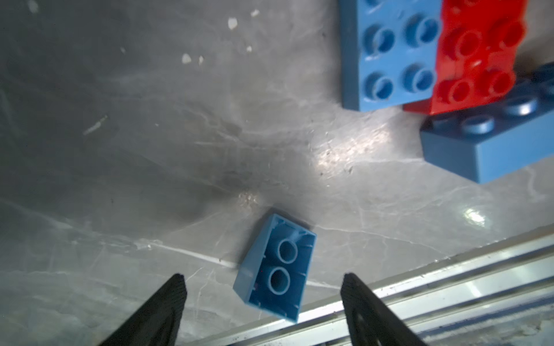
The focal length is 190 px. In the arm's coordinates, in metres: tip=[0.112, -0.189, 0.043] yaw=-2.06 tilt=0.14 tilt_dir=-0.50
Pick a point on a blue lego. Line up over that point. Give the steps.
Blue lego: pixel (270, 281)
Spot straight below the gripper: (265, 258)
Offset right in the image ≈ 0.003 m
Offset up in the image ≈ -0.010 m
Image right, in the arm's axes = (cos(yaw), sin(yaw)) = (cos(-2.06), sin(-2.06)) = (-0.470, -0.883)
Image up, in the arm's axes = (-sin(yaw), cos(yaw)) = (0.883, -0.470)
Move = offset right * image right + offset up * image up = 0.003 * (-0.470, -0.883) + (-0.010) * (0.883, -0.470) = (-0.010, 0.002) m
New position = tip + move = (0.112, -0.189) + (-0.010, 0.002) = (0.102, -0.187) m
Length of the move = sqrt((-0.010)^2 + 0.002^2) = 0.010 m
Lined up to begin with (within 0.02 m)? 0.010 < 0.02, so yes
